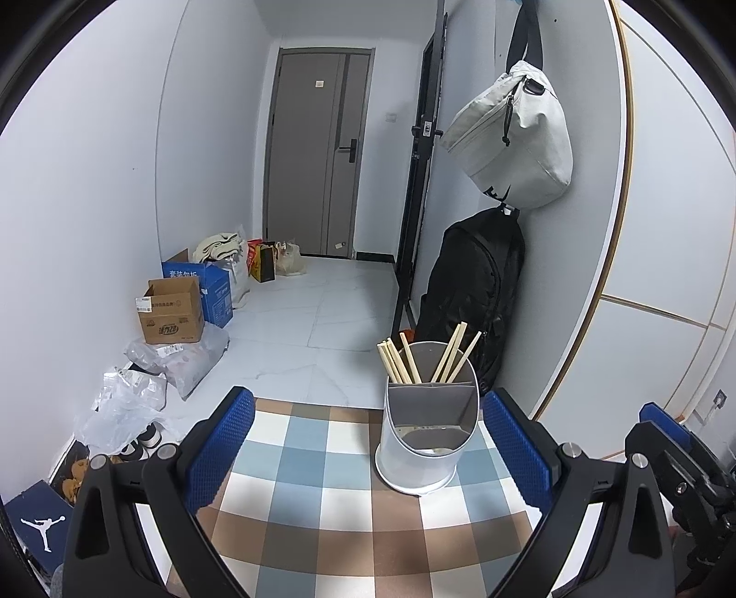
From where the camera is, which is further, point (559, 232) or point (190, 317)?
point (190, 317)

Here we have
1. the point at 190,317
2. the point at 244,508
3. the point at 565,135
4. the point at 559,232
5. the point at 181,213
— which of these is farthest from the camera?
the point at 181,213

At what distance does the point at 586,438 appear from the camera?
1.769ft

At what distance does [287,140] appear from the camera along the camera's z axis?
6.819ft

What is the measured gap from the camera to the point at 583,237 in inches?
13.43

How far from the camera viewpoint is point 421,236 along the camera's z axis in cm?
152.8

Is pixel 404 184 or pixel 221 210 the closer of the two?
pixel 221 210

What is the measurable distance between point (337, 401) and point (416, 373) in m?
0.76

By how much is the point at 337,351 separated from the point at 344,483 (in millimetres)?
990

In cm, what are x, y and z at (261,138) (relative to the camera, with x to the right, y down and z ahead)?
(-91.6, -152.7, 199.2)

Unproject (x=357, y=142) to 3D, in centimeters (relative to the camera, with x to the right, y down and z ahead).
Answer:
(-8.0, -147.0, 210.8)

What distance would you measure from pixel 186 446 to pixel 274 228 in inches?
105.61

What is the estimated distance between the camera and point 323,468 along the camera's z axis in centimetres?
35.0

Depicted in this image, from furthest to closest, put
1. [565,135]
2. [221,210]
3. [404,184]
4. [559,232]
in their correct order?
[404,184]
[221,210]
[559,232]
[565,135]

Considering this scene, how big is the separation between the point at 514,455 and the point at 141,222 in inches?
53.36

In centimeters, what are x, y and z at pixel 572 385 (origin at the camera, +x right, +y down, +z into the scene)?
(39.6, 13.8, 42.8)

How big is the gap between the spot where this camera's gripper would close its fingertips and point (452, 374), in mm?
236

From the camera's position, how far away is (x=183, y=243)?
1.27m

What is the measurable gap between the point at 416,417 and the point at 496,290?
0.931ft

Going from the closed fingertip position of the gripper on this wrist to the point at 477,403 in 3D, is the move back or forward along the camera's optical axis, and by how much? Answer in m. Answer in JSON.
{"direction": "forward", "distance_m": 0.171}

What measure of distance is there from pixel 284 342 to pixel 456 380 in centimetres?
112.0

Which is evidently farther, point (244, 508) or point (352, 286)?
point (352, 286)

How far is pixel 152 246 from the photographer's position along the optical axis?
3.260 ft

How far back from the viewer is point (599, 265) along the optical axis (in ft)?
1.03

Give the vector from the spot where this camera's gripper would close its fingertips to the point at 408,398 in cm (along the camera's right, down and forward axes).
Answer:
(4.9, 6.4, 18.9)

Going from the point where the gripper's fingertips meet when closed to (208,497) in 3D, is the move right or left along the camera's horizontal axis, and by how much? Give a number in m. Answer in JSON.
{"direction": "left", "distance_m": 0.049}

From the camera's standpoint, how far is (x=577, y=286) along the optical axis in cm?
36.2
